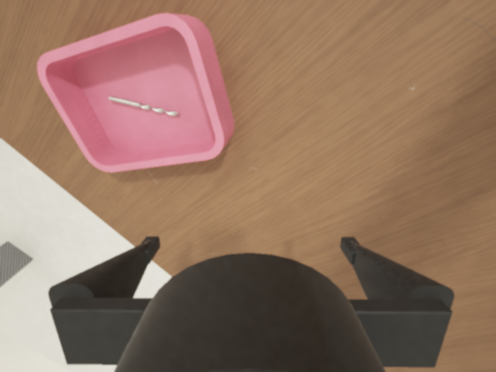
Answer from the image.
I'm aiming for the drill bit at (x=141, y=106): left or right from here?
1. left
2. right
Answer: 1
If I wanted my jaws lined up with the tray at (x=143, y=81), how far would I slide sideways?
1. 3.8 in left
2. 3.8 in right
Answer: 1
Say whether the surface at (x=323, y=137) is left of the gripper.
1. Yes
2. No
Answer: 2
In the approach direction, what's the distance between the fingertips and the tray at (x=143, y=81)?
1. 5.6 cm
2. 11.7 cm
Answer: 2
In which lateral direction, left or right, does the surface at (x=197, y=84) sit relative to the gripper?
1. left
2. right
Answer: 1
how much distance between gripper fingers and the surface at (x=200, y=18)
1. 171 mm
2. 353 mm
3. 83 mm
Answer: 1
